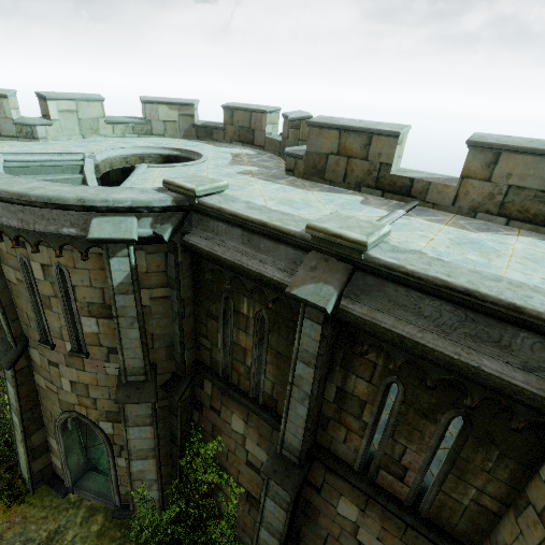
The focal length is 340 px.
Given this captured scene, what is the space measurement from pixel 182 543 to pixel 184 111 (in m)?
15.5

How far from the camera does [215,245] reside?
6.81m

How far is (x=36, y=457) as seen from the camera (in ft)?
35.4

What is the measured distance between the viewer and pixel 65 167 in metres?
9.85

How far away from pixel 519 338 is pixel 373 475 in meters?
3.95

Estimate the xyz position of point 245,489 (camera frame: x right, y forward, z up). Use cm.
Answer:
(-74, 918, -586)

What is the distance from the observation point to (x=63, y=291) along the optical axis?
771 centimetres

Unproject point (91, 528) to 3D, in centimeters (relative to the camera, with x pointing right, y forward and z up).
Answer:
(-570, 1049, -806)

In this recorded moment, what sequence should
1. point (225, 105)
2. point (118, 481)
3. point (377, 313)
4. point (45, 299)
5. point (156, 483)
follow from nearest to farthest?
point (377, 313)
point (45, 299)
point (156, 483)
point (118, 481)
point (225, 105)

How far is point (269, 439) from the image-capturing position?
809 centimetres

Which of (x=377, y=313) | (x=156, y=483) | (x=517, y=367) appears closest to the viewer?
(x=517, y=367)

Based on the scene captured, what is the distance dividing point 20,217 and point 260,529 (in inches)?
351

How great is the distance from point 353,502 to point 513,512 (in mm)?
2965

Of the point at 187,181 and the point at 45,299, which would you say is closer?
the point at 187,181

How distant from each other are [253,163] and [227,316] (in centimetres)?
543

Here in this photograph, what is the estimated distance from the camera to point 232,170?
9.83 m

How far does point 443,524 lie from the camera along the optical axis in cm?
594

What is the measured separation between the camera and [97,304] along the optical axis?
7.81m

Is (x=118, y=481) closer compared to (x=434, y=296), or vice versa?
(x=434, y=296)

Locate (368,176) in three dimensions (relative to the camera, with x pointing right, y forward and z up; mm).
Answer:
(2265, 8353, 2281)

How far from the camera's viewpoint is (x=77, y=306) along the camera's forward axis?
7840 mm

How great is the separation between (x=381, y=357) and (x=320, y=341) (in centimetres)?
99

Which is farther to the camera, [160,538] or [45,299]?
[160,538]
